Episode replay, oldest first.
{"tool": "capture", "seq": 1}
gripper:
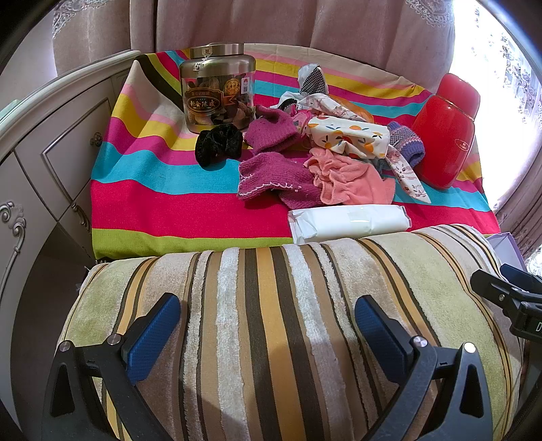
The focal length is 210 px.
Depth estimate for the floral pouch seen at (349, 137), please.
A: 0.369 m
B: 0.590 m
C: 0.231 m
C: 0.231 m

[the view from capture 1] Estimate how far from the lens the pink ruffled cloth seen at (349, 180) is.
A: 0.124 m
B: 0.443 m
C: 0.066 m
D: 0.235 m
D: 0.235 m

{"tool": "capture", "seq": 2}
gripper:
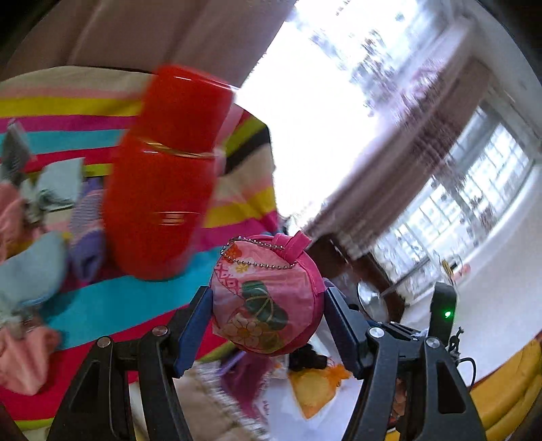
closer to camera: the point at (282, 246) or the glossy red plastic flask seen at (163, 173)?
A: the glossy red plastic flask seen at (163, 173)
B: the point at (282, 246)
B: the point at (282, 246)

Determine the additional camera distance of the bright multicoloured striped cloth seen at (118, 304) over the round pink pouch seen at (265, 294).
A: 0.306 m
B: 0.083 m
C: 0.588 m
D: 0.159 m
B: 0.083 m

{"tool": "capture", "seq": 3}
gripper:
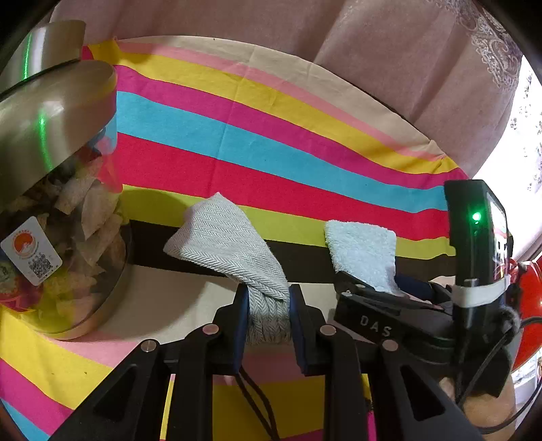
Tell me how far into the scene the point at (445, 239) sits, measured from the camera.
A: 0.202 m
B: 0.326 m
B: 0.326 m

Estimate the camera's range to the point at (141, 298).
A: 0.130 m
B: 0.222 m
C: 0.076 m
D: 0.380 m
A: 0.130 m

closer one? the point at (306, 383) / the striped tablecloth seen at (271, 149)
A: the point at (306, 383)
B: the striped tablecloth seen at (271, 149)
A: the point at (306, 383)

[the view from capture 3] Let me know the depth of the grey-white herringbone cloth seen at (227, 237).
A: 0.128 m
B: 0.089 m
A: 0.128 m

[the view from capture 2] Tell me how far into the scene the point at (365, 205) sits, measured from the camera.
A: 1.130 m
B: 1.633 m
B: 1.633 m

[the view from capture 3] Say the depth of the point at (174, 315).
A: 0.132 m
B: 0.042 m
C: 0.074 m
A: 0.132 m

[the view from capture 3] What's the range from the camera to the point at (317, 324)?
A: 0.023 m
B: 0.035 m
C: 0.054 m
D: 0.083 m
D: 0.083 m

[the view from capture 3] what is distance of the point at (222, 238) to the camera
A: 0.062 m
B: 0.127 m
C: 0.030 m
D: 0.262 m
B: 0.127 m

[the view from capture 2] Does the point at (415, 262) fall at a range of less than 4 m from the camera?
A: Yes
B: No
A: Yes

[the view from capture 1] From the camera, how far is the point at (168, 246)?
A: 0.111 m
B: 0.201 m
B: 0.201 m

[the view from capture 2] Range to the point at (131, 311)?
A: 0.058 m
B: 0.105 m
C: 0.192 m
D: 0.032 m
C: 0.192 m

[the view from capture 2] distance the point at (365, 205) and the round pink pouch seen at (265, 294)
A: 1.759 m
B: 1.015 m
A: 1.759 m

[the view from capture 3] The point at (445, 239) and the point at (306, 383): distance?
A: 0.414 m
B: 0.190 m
A: 0.414 m

